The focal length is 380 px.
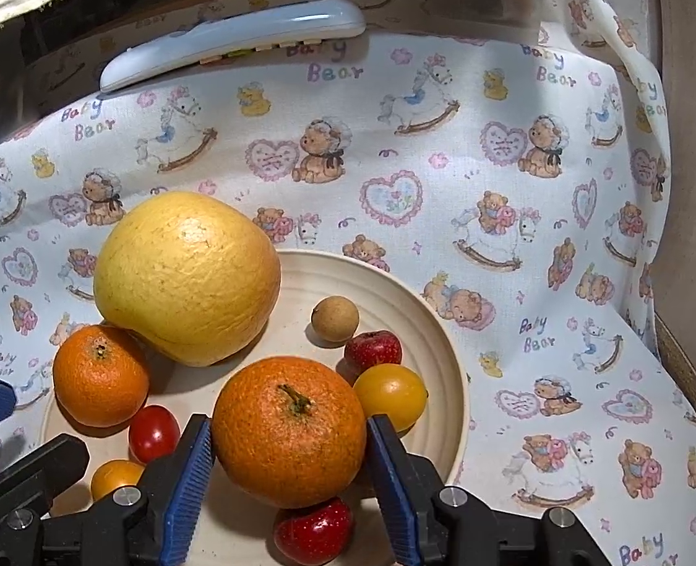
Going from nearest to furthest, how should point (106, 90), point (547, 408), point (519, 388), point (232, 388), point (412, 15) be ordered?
point (232, 388) → point (106, 90) → point (547, 408) → point (519, 388) → point (412, 15)

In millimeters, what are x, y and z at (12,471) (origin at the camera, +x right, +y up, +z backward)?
(-98, -54, -69)

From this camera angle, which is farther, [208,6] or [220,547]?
[208,6]

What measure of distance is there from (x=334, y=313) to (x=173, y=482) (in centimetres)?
12.1

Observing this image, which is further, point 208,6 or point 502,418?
point 208,6

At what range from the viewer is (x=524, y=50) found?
0.172m

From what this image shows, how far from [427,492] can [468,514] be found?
1.3 cm

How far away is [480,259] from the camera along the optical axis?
21.4cm

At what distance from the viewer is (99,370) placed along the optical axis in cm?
13.7

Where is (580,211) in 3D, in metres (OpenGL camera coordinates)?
(0.148, 0.048, -0.205)

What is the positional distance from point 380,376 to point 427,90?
14.7 centimetres

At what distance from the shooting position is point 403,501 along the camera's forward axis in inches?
2.98

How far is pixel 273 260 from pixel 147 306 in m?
0.060

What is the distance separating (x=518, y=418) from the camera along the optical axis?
0.588 feet

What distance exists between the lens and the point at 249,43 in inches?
5.83

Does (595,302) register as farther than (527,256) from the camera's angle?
Yes

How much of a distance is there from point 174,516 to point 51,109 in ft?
1.066

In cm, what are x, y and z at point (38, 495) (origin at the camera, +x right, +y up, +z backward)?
(-8.9, -6.1, -7.0)

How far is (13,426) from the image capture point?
153mm

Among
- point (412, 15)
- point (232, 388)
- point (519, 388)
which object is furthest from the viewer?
point (412, 15)

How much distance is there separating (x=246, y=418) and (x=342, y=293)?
0.119 m

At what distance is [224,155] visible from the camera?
0.189m

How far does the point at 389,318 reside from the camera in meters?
0.192
